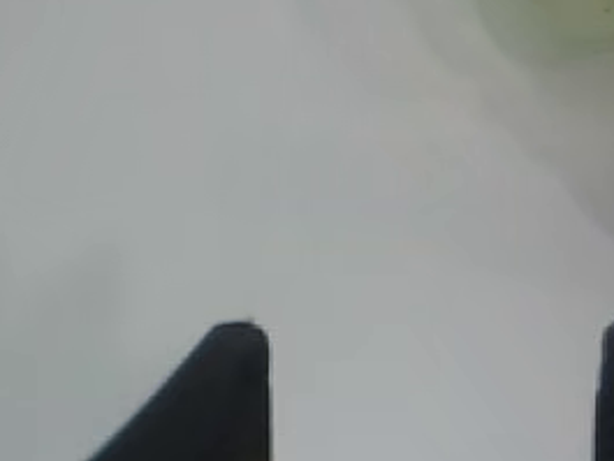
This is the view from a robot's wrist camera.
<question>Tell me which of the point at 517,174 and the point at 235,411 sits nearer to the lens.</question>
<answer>the point at 235,411</answer>
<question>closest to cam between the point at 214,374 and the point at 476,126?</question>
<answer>the point at 214,374</answer>
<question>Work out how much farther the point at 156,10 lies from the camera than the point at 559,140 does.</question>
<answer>approx. 73 mm</answer>
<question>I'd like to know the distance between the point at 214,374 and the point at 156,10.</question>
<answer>approx. 454 mm</answer>
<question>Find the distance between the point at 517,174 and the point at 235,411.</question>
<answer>approx. 379 mm</answer>
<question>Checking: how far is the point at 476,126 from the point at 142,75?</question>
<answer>approx. 159 mm</answer>
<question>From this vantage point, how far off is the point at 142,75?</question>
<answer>approx. 531 mm</answer>
